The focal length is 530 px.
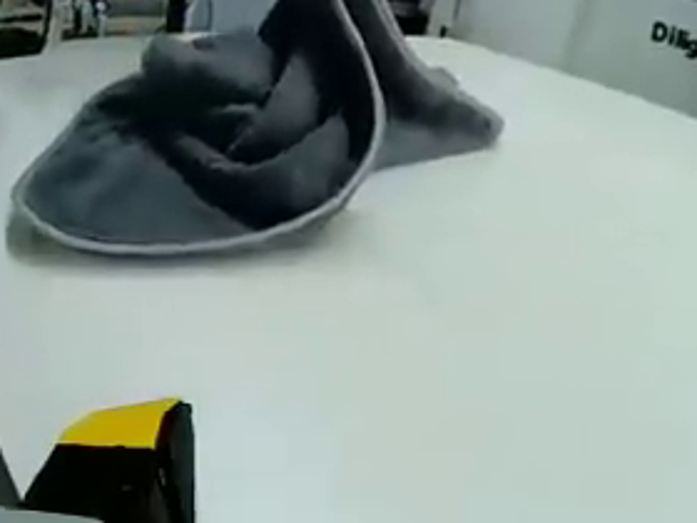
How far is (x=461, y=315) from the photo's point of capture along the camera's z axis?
0.810 feet

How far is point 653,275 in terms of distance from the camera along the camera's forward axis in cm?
29.7

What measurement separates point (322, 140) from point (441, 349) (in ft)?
0.435

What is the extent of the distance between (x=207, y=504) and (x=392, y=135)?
307mm

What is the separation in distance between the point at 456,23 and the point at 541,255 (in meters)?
2.799

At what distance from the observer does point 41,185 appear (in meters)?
0.257

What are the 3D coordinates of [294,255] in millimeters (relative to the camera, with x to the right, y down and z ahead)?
(-28, -3, 273)

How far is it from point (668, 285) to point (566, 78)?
89.7cm

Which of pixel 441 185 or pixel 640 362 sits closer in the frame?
pixel 640 362

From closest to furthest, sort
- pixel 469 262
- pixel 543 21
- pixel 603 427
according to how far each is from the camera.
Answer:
1. pixel 603 427
2. pixel 469 262
3. pixel 543 21

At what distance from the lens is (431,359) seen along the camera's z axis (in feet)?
0.713

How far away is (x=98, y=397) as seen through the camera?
17.3cm

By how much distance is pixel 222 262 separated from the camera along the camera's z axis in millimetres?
259

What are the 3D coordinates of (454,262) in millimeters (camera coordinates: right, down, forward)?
(58, 1, 287)

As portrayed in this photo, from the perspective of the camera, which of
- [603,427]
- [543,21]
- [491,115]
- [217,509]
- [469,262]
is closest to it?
[217,509]

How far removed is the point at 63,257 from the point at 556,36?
2.790m

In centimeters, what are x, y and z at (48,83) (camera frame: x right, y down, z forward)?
(-33.6, -16.9, 48.0)

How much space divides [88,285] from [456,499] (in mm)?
179

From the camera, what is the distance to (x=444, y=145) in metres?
0.435

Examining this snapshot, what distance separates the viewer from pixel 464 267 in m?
0.285

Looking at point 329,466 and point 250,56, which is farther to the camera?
point 250,56

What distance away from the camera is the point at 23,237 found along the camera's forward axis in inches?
9.61

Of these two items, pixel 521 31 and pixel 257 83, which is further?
pixel 521 31
